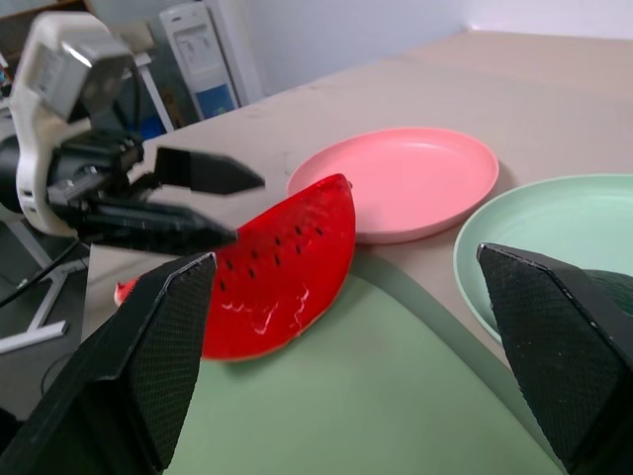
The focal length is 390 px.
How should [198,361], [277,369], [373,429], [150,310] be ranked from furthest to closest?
[277,369] > [373,429] > [198,361] > [150,310]

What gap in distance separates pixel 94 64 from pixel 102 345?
0.190 m

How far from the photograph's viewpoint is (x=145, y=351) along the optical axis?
2.45 inches

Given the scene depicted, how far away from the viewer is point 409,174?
0.382 metres

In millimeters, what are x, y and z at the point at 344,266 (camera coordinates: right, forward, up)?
(22, 258, -20)

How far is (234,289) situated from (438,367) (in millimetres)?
123

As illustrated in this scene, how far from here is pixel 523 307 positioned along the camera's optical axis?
0.267 feet

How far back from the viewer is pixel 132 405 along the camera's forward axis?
5.9 cm

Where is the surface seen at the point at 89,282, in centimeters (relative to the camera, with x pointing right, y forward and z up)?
(-20.9, 36.4, -4.3)

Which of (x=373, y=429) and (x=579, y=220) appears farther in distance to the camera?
(x=579, y=220)

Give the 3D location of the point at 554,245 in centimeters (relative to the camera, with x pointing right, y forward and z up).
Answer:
(16.5, 26.3, -0.6)

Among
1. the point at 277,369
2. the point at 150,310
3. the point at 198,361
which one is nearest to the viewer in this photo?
the point at 150,310

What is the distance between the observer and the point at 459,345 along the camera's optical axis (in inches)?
8.75

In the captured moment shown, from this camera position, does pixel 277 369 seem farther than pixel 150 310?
Yes

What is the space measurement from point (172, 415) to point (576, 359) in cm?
7.2

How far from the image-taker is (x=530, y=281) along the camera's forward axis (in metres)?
0.079

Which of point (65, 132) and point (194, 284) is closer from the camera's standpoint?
point (194, 284)

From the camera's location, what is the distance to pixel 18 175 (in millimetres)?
220

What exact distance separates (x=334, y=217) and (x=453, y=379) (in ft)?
0.388

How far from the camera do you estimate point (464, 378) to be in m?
0.205

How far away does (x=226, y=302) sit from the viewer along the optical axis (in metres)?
0.225

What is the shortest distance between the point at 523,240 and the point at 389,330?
11.9 centimetres

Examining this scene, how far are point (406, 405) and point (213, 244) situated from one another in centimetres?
13.7
